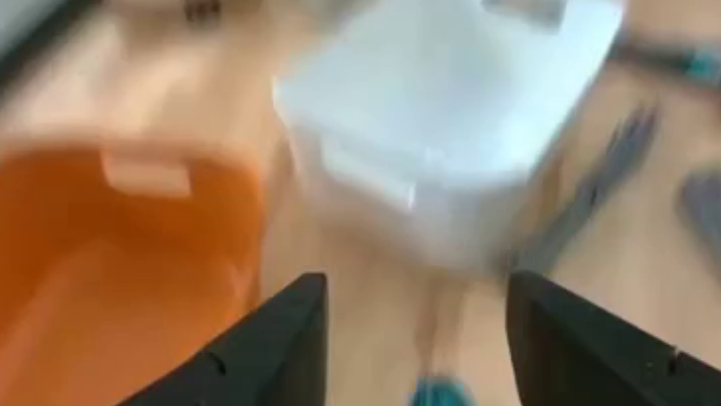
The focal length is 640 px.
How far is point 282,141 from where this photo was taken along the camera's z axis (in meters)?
0.38

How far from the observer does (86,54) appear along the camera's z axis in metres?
0.45

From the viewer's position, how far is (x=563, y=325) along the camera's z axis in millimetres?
83

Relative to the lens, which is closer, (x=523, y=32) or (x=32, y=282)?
(x=32, y=282)

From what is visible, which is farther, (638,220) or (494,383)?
(638,220)

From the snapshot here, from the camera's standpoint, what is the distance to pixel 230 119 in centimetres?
39.6

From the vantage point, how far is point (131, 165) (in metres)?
0.31

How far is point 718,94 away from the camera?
386 mm

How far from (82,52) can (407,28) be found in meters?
0.23

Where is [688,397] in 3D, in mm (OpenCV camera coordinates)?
(32, 19, 63)

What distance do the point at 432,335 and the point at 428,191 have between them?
67 mm

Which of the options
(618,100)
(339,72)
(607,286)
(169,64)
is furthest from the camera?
(169,64)

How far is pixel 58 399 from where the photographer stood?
0.29 m

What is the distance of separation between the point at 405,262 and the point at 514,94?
13.6 centimetres

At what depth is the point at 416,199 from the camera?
30.2 centimetres

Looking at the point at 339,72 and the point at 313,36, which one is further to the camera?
the point at 313,36

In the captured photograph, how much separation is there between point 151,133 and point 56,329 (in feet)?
0.44

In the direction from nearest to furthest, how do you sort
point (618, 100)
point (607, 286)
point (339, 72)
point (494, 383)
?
point (494, 383) < point (607, 286) < point (339, 72) < point (618, 100)

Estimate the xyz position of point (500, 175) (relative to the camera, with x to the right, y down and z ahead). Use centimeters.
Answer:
(6.2, -1.2, 28.4)

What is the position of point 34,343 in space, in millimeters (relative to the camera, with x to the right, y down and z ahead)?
(-155, 67, 305)

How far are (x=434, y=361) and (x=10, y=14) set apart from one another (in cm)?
219.7

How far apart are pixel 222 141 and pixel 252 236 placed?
10.1 cm

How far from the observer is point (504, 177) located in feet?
0.93
